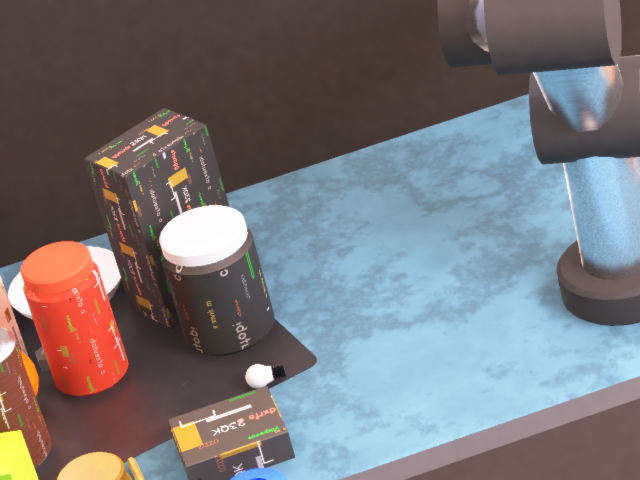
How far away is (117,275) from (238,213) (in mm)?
186

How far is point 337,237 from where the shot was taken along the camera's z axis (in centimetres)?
231.0

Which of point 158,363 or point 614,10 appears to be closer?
point 614,10

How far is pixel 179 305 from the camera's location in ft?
7.12

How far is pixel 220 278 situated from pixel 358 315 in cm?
14.1

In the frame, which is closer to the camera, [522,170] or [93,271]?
[93,271]

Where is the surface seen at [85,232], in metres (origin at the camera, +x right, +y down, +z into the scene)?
(-0.255, -0.008, 2.640)

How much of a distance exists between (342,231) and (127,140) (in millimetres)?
242

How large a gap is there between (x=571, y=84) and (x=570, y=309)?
0.27 m

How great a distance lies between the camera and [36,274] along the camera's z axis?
2.12 m

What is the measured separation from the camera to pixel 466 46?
225.5 centimetres

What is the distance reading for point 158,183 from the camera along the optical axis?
2177 millimetres

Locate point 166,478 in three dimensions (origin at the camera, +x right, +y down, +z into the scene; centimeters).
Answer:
(-13.0, 20.2, 205.7)

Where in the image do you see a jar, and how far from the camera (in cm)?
(216, 280), 213.6 cm

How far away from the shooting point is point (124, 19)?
2.53 meters

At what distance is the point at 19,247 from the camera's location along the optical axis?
2.63 m

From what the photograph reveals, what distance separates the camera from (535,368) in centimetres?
207.5

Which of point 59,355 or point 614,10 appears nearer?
point 614,10
